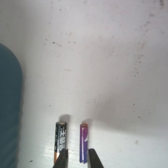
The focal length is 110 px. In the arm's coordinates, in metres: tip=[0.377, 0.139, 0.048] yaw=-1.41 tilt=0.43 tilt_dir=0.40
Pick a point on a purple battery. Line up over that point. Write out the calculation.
Purple battery: at (83, 144)
Going straight down, the gripper lands at: (78, 138)
Offset right in the picture ≈ 0.005 m
Offset up in the picture ≈ -0.007 m
Picture right, in the arm's axes = (cos(yaw), sin(yaw)) = (cos(-1.41), sin(-1.41)) = (0.160, -0.987)
Picture up, in the arm's axes = (-sin(yaw), cos(yaw)) = (0.987, 0.160)
Move = offset right × picture right + offset up × picture up = 0.005 × (0.160, -0.987) + (-0.007) × (0.987, 0.160) = (-0.006, -0.006) m
Target = tip + move = (0.377, 0.139) + (-0.006, -0.006) = (0.371, 0.133) m
Distance to move = √((-0.006)² + (-0.006)²) = 0.008 m
Lined up already (within 0.02 m)? 0.008 < 0.02, so yes
